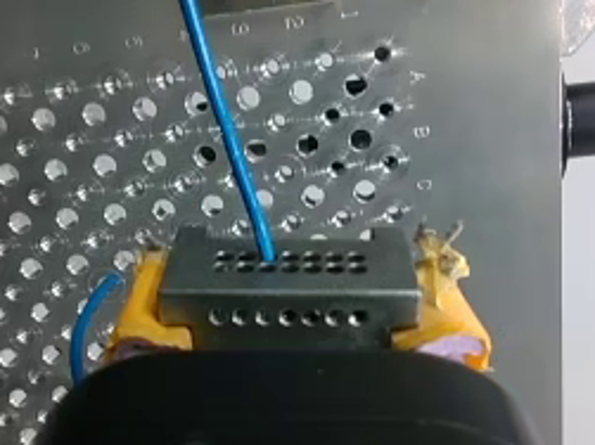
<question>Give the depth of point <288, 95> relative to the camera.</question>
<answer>About 26.6 centimeters.</answer>
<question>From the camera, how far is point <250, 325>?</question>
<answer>About 11.9 centimeters.</answer>
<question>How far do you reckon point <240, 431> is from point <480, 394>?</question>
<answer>About 2.9 centimeters.</answer>
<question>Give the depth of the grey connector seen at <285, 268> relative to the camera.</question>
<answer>About 12.4 centimeters.</answer>
